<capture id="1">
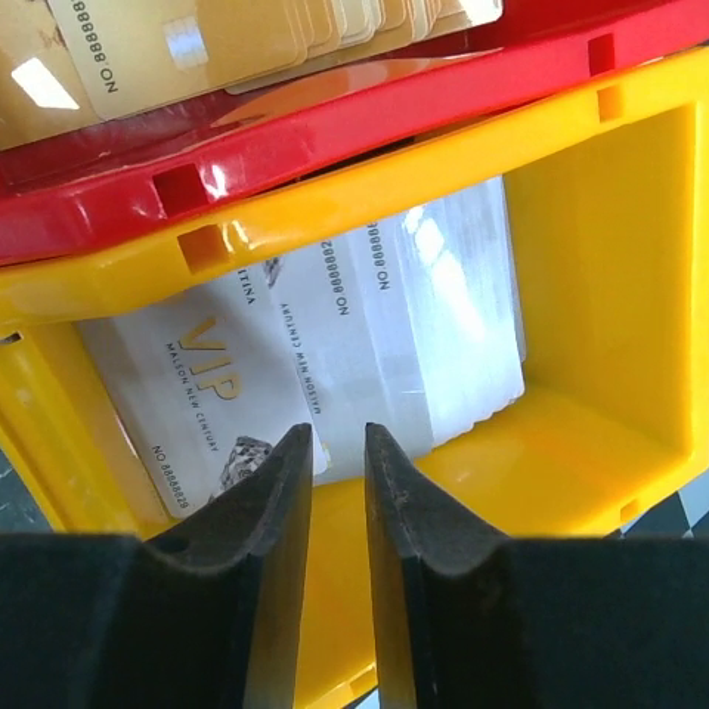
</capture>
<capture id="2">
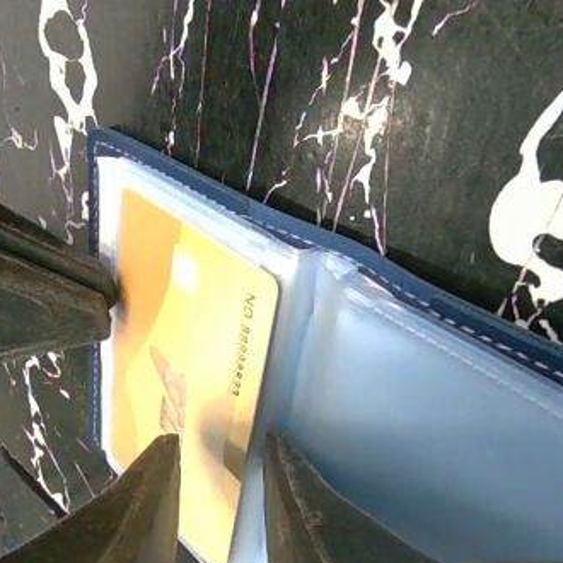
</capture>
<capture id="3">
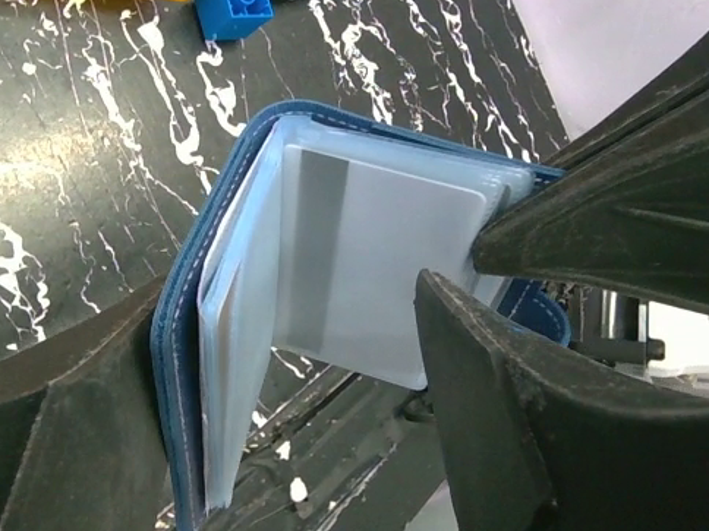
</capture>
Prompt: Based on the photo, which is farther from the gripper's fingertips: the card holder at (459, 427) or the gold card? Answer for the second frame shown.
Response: The card holder

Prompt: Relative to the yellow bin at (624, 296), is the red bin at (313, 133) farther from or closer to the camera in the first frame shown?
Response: Closer

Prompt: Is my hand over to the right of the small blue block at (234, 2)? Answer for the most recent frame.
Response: Yes

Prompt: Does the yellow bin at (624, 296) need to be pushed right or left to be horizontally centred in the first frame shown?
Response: Left

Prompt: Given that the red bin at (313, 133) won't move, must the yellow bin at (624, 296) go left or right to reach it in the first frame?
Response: Left

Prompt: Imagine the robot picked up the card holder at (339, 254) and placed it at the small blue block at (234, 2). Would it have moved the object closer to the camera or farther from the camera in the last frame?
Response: Farther

